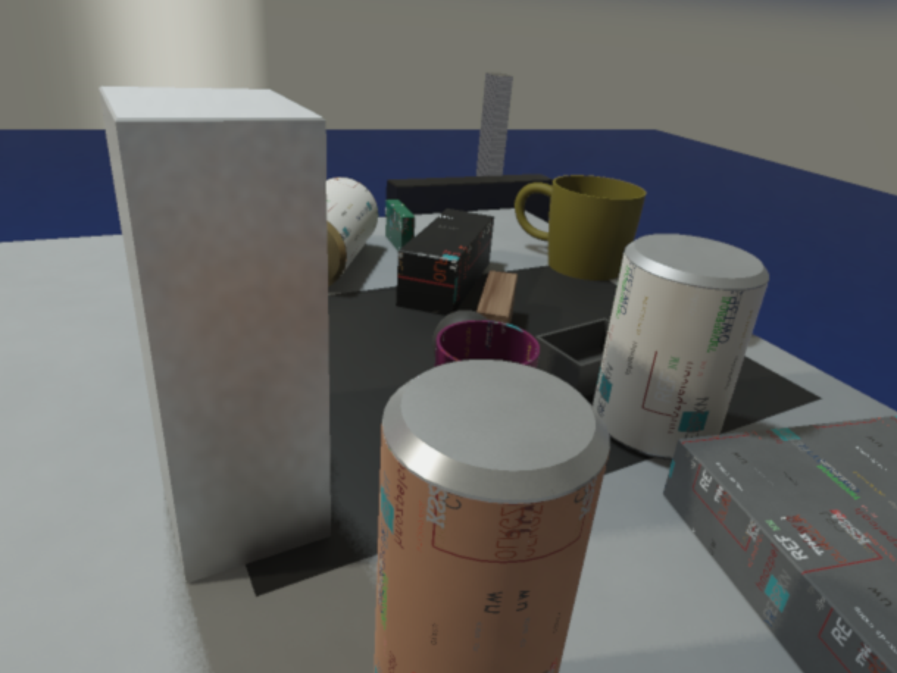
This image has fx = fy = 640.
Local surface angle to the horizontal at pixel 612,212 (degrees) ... 89
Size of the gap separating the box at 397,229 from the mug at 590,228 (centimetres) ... 10.7
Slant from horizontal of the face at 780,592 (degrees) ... 90
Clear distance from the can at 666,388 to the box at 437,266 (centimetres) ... 14.3
